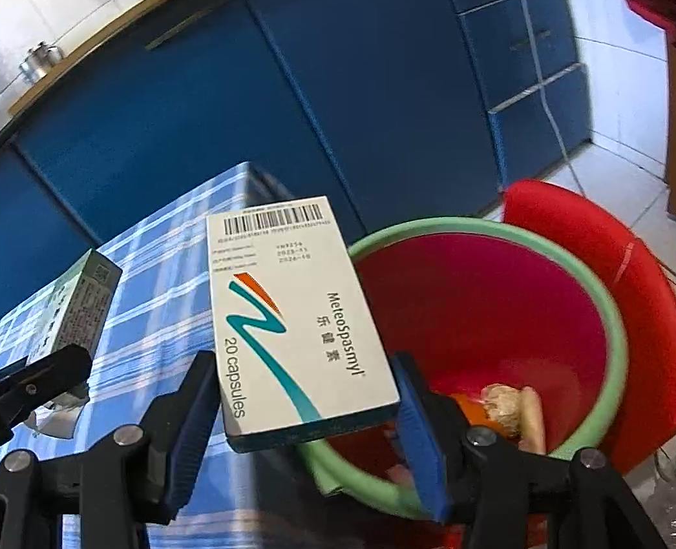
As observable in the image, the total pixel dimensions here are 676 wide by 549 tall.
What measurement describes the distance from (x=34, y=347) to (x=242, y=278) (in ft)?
0.48

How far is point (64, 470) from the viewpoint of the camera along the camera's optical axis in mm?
64

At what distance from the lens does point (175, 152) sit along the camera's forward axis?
622 mm

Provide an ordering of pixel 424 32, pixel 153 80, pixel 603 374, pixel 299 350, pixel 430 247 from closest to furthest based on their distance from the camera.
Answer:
pixel 299 350
pixel 603 374
pixel 430 247
pixel 153 80
pixel 424 32

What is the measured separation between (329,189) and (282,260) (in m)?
0.67

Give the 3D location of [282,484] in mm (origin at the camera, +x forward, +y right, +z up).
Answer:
(208, -30, -123)

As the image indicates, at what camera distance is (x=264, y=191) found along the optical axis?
17.04 inches

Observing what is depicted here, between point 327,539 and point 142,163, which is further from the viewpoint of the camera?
point 142,163

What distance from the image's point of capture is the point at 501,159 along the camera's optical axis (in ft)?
2.96

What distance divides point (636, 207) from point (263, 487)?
3.434 ft

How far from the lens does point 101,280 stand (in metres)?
0.19

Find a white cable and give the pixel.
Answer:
(534, 50)

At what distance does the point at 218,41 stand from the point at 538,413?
68.7 centimetres

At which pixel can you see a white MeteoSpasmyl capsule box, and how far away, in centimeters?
(295, 322), 11.8 centimeters

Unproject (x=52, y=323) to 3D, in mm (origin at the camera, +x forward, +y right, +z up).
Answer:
(168, -149, -28)

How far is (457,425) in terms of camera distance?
0.282ft

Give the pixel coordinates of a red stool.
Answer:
[644,302]

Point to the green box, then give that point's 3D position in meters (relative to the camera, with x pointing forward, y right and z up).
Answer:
(75,309), at (0.172, -0.135, -0.020)

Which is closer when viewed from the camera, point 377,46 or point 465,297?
point 465,297

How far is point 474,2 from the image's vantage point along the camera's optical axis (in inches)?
25.66

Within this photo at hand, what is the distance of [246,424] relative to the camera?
9.8cm
